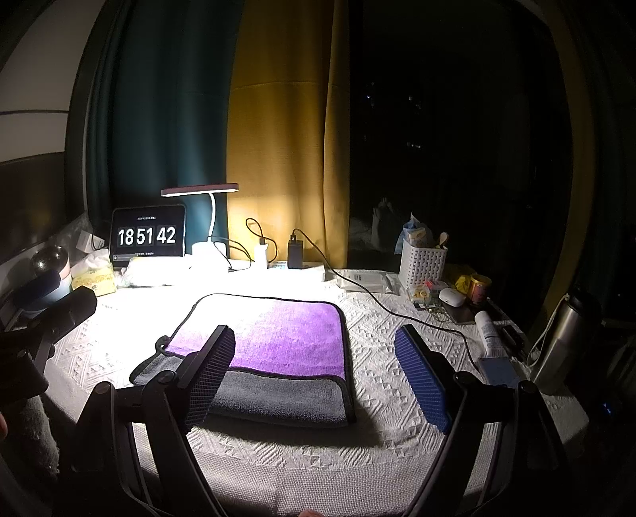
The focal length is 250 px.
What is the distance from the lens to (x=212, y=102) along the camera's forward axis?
0.515 meters

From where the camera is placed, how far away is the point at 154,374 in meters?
0.264

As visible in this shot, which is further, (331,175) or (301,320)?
(331,175)

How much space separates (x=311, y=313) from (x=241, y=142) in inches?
17.64

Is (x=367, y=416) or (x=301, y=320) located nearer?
(x=367, y=416)

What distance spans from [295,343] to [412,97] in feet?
2.232

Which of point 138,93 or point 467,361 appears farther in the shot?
point 138,93

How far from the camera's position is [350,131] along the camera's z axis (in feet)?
1.854

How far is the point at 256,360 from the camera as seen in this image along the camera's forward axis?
34.0 centimetres

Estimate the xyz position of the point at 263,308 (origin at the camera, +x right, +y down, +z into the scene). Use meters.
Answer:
(-0.104, 0.097, 0.477)

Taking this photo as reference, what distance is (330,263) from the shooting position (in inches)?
27.07

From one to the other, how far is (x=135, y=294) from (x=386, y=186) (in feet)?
2.263

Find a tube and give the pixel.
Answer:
(491, 332)

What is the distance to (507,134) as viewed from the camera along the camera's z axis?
22.60 inches

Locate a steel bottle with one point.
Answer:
(561,342)

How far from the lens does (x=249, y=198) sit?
616 millimetres

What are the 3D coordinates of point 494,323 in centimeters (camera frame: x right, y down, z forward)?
(39.3, 13.9, 41.9)

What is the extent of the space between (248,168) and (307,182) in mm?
158

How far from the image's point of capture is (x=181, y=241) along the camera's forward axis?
0.612 metres
